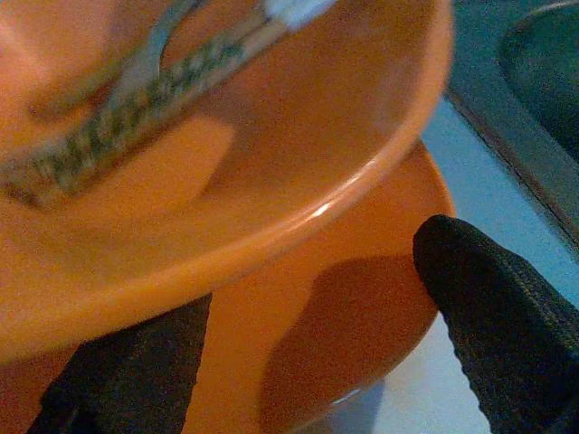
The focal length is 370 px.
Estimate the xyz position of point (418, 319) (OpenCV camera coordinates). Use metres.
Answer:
(0.033, 0.027, 0.095)

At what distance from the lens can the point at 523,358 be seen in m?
0.061

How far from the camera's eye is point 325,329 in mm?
96

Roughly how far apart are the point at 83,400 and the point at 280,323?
5.2 centimetres

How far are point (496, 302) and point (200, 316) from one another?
0.060m

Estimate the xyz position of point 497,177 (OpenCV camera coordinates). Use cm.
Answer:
(9.1, -1.8, 16.3)

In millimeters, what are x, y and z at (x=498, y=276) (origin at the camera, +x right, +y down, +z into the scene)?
(39, 11, 69)

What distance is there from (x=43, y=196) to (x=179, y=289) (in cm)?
7.6

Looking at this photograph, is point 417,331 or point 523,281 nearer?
point 523,281

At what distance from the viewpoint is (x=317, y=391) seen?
86 millimetres

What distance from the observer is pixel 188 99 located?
10.1 cm

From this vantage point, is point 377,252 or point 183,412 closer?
point 183,412

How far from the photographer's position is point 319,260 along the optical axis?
108 mm

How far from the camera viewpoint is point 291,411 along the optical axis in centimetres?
8.3

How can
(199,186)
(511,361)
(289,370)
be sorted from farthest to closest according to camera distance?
(199,186) > (289,370) > (511,361)

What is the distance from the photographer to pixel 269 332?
0.314ft

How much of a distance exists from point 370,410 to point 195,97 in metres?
0.100

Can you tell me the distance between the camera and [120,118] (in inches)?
3.95

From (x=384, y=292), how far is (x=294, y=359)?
0.101ft

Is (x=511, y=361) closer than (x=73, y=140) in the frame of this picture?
Yes

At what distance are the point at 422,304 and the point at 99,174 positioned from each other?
99 millimetres

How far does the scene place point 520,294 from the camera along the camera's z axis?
0.211 ft

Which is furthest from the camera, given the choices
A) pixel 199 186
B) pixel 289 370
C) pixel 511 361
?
pixel 199 186
